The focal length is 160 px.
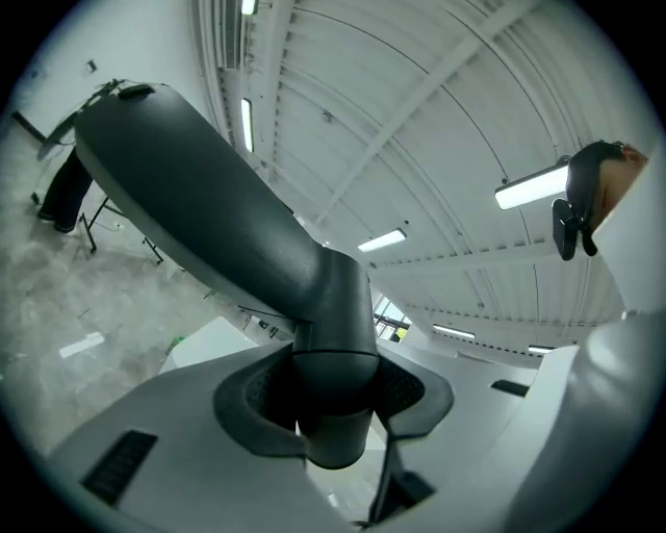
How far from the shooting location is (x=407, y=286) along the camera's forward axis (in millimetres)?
4161

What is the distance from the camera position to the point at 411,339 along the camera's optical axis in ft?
19.202

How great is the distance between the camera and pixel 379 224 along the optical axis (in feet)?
9.427

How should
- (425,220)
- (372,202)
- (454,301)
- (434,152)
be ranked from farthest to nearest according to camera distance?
(454,301) → (372,202) → (425,220) → (434,152)

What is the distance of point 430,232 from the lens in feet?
7.169

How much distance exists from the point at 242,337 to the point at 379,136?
2.245 metres

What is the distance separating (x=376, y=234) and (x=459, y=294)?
7.257 ft

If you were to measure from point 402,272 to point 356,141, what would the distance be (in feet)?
8.551

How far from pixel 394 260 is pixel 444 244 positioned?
1.449 metres

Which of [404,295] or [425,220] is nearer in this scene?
[425,220]

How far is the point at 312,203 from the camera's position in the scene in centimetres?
389.5

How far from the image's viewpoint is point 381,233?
3.054m

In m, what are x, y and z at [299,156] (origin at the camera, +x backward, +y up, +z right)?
(-2.627, 2.034, -0.620)

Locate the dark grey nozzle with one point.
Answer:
(198, 198)

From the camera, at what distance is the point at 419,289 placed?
382.2 cm

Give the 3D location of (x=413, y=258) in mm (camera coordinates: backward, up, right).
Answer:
(-2994, 98, 1663)

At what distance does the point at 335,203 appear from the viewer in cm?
304.3

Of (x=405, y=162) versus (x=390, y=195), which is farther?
(x=390, y=195)
